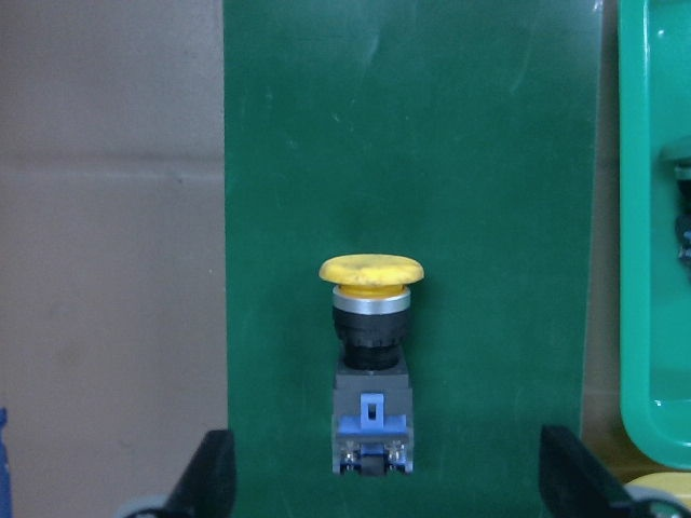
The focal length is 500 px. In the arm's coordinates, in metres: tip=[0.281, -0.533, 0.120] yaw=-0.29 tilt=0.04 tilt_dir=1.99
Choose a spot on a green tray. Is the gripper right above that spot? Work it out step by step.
Green tray: at (653, 27)
Going straight down, the gripper lands at: (383, 419)
Error right in the image ≈ 0.148 m
Error up in the image ≈ 0.169 m
Image right, in the arm's axes = (cos(yaw), sin(yaw)) = (cos(-0.29), sin(-0.29)) = (0.958, -0.286)
Image up, in the arm's axes = (-sin(yaw), cos(yaw)) = (0.286, 0.958)
Move = error right * image right + error up * image up = 0.148 * (0.958, -0.286) + 0.169 * (0.286, 0.958) = (0.190, 0.120) m
New position = tip + move = (0.281, -0.533) + (0.190, 0.120) = (0.471, -0.413) m
Distance to move = sqrt(0.190^2 + 0.120^2) = 0.225 m
Lined up (within 0.02 m)? 0.225 >= 0.02, so no
